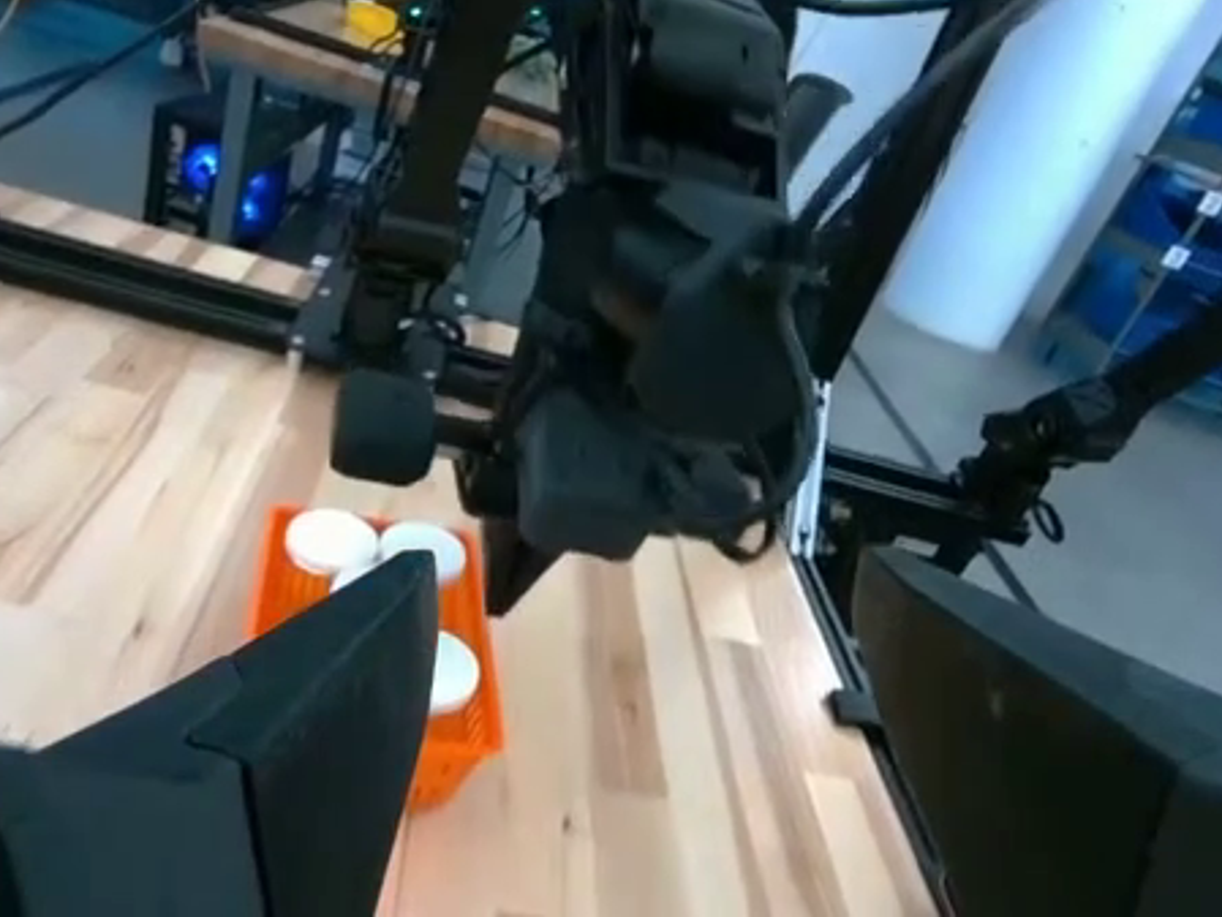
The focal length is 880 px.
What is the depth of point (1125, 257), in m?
5.235
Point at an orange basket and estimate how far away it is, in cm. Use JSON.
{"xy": [464, 738], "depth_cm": 38.6}
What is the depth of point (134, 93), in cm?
434.6
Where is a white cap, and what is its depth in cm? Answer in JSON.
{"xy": [330, 537], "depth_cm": 44.2}
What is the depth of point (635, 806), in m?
0.447
